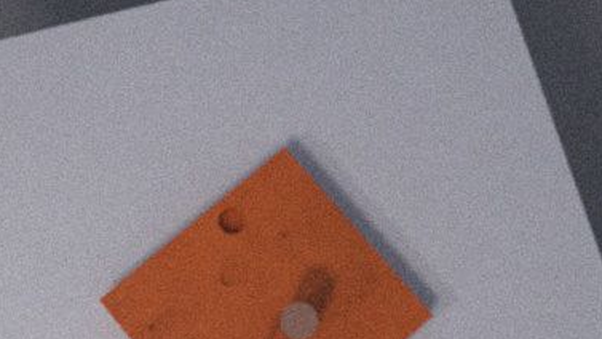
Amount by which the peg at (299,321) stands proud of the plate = 2.6 inches
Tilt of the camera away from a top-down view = 14 deg
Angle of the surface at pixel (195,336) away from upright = 90 deg
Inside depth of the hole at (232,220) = 0.5 inches
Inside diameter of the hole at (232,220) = 1.0 inches
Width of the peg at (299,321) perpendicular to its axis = 1.2 inches
